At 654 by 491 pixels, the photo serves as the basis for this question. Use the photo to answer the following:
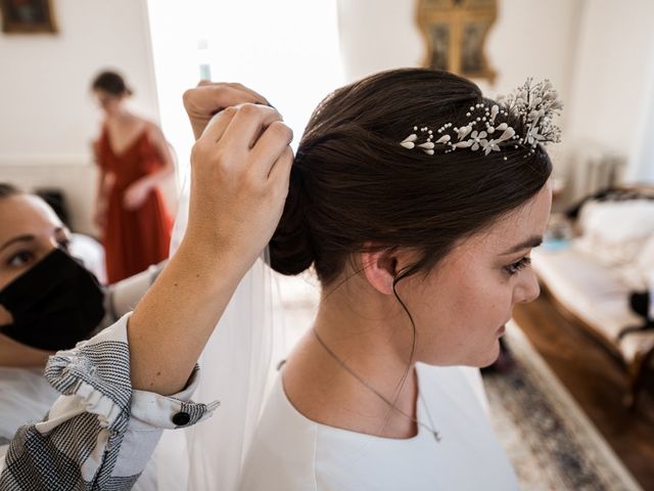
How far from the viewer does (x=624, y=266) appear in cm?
305

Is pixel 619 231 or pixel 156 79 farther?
pixel 619 231

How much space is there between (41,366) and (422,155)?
90 cm

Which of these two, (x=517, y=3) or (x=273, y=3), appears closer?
(x=273, y=3)

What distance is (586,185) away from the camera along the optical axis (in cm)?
431

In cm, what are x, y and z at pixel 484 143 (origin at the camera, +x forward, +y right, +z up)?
(68, 22, 14)

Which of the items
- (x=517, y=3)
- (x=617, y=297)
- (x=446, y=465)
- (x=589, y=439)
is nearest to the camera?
(x=446, y=465)

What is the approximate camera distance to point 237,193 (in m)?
0.52

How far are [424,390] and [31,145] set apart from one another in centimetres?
471

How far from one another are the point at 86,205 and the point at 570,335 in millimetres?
4282

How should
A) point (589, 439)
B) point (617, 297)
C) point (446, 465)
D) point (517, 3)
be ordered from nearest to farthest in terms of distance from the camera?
point (446, 465)
point (589, 439)
point (617, 297)
point (517, 3)

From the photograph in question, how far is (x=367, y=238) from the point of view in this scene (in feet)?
2.39

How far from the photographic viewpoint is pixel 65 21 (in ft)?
13.5

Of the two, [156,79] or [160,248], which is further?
[160,248]

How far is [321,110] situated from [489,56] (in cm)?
394

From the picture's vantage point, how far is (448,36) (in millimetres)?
4074

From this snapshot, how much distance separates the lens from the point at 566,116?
4.64 metres

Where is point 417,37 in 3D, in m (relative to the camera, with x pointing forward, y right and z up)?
(4.07, 0.77, 1.78)

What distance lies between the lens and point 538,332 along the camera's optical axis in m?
3.23

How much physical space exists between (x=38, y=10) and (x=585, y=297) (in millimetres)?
4776

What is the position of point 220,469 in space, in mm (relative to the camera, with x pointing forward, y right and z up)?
(841, -189, -395)

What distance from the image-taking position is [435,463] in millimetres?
854

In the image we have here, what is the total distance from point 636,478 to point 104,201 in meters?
3.29
